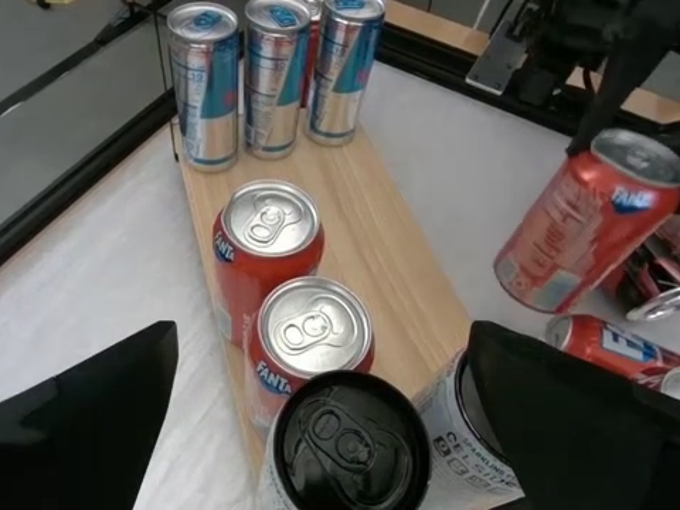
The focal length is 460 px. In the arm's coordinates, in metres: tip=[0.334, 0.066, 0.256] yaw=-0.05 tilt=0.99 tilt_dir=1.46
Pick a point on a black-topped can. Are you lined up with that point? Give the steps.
Black-topped can: pixel (347, 459)
Going straight down, the gripper lands at: (290, 420)
Offset right in the picture ≈ 0.019 m
Offset up in the picture ≈ -0.013 m
Picture right, in the arm's axes = (cos(yaw), sin(yaw)) = (cos(-0.05), sin(-0.05)) = (0.999, -0.050)
Picture up, in the arm's axes = (-sin(yaw), cos(yaw)) = (0.050, 0.999)
Move = offset right × picture right + offset up × picture up = 0.019 × (0.999, -0.050) + (-0.013) × (0.050, 0.999) = (0.018, -0.014) m
New position = tip + move = (0.334, 0.066) + (0.018, -0.014) = (0.352, 0.052) m
Distance to move = √(0.018² + (-0.014)²) = 0.023 m
Lined up (within 0.02 m)? 0.023 ≥ 0.02, so no
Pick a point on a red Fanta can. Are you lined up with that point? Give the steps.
Red Fanta can: pixel (608, 199)
Going straight down, the gripper lands at: (290, 420)
Offset right in the picture ≈ 0.188 m
Offset up in the picture ≈ 0.135 m
Picture right, in the arm's axes = (cos(yaw), sin(yaw)) = (cos(-0.05), sin(-0.05)) = (0.999, -0.050)
Picture up, in the arm's axes = (-sin(yaw), cos(yaw)) = (0.050, 0.999)
Move = offset right × picture right + offset up × picture up = 0.188 × (0.999, -0.050) + 0.135 × (0.050, 0.999) = (0.195, 0.125) m
New position = tip + move = (0.334, 0.066) + (0.195, 0.125) = (0.529, 0.191) m
Distance to move = √(0.195² + 0.125²) = 0.232 m
Lined up (within 0.02 m)? 0.232 ≥ 0.02, so no
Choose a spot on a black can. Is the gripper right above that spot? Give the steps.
Black can: pixel (656, 284)
Going straight down, the gripper lands at: (290, 420)
Offset right in the picture ≈ 0.335 m
Offset up in the picture ≈ 0.166 m
Picture right, in the arm's axes = (cos(yaw), sin(yaw)) = (cos(-0.05), sin(-0.05)) = (0.999, -0.050)
Picture up, in the arm's axes = (-sin(yaw), cos(yaw)) = (0.050, 0.999)
Move = offset right × picture right + offset up × picture up = 0.335 × (0.999, -0.050) + 0.166 × (0.050, 0.999) = (0.343, 0.149) m
New position = tip + move = (0.334, 0.066) + (0.343, 0.149) = (0.677, 0.215) m
Distance to move = √(0.343² + 0.149²) = 0.374 m
Lined up (within 0.02 m)? 0.374 ≥ 0.02, so no
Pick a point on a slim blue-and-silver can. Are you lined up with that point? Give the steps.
Slim blue-and-silver can: pixel (203, 23)
Going straight down, the gripper lands at: (290, 420)
Offset right in the picture ≈ -0.060 m
Offset up in the picture ≈ 0.289 m
Picture right, in the arm's axes = (cos(yaw), sin(yaw)) = (cos(-0.05), sin(-0.05)) = (0.999, -0.050)
Picture up, in the arm's axes = (-sin(yaw), cos(yaw)) = (0.050, 0.999)
Move = offset right × picture right + offset up × picture up = -0.060 × (0.999, -0.050) + 0.289 × (0.050, 0.999) = (-0.045, 0.292) m
New position = tip + move = (0.334, 0.066) + (-0.045, 0.292) = (0.289, 0.358) m
Distance to move = √((-0.045)² + 0.292²) = 0.295 m
Lined up (within 0.02 m)? 0.295 ≥ 0.02, so no
